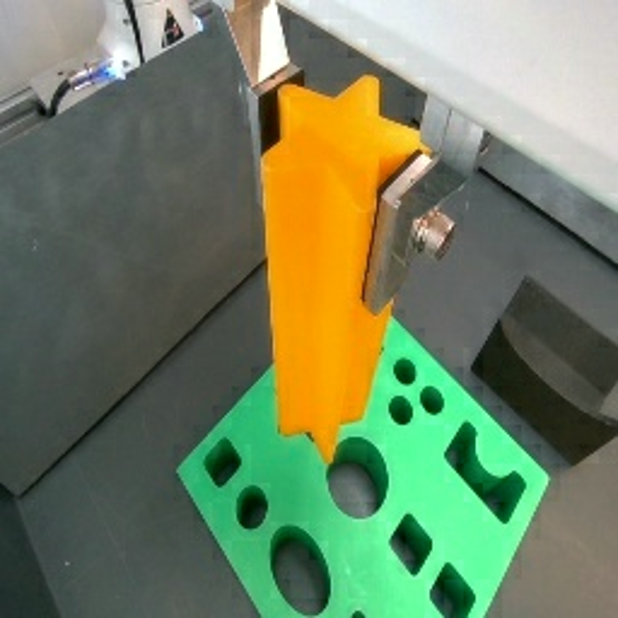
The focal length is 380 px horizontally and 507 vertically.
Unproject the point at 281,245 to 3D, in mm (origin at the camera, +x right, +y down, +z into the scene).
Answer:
(-7, -18, 136)

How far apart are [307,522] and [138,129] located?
1.110 feet

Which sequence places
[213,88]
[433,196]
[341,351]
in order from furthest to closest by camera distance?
1. [213,88]
2. [341,351]
3. [433,196]

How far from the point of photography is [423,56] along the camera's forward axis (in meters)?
0.075

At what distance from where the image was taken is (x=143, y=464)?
0.377m

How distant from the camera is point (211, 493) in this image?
0.317 meters

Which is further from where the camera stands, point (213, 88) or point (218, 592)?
point (213, 88)

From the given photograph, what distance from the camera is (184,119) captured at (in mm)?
422

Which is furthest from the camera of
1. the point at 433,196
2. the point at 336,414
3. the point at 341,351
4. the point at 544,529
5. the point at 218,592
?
the point at 544,529

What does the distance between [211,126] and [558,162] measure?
0.426 metres

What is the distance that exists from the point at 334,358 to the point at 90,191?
1.087 ft

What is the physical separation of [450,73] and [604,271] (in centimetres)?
55.2

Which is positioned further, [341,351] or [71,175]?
[71,175]

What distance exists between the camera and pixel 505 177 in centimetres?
55.6

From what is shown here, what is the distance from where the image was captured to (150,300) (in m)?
0.413

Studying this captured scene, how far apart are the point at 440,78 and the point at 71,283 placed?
1.288ft

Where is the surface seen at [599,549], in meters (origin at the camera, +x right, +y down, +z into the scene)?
(0.272, 0.163, 0.343)

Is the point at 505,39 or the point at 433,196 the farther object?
the point at 433,196

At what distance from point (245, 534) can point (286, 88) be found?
0.263 metres

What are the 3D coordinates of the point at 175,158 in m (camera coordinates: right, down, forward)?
(-0.141, -0.128, 0.419)

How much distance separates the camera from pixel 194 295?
439mm

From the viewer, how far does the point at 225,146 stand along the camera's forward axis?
449mm

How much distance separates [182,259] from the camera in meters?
0.429
